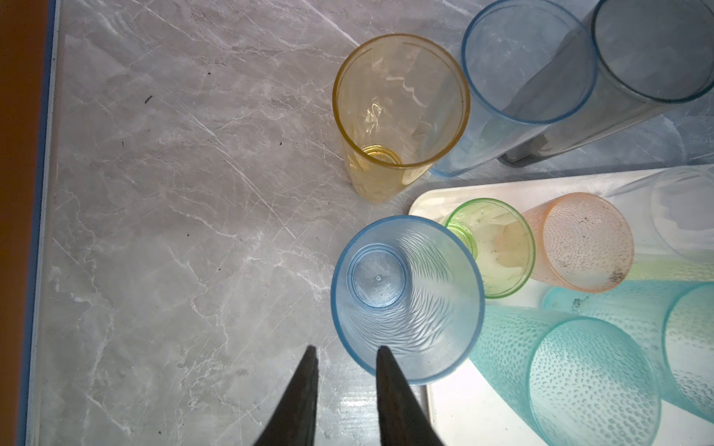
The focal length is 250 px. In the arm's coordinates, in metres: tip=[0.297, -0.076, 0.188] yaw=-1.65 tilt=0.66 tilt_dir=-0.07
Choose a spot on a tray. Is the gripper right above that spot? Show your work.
Tray: pixel (472, 417)
Going straight down, the gripper lands at: (346, 337)
Offset right in the picture ≈ 0.124 m
Offset up in the picture ≈ -0.102 m
Picture right, in the arm's axes = (cos(yaw), sin(yaw)) = (cos(-1.65), sin(-1.65)) = (-0.079, -0.997)
Picture up, in the arm's axes = (-sin(yaw), cos(yaw)) = (0.997, -0.079)
Move = offset right × picture right + offset up × picture up = 0.124 × (-0.079, -0.997) + (-0.102) × (0.997, -0.079) = (-0.111, -0.116) m
Target = tip + move = (0.297, -0.076) + (-0.111, -0.116) = (0.186, -0.192) m
Distance to move = √((-0.111)² + (-0.116)²) = 0.161 m
Lined up (within 0.02 m)? 0.161 ≥ 0.02, so no
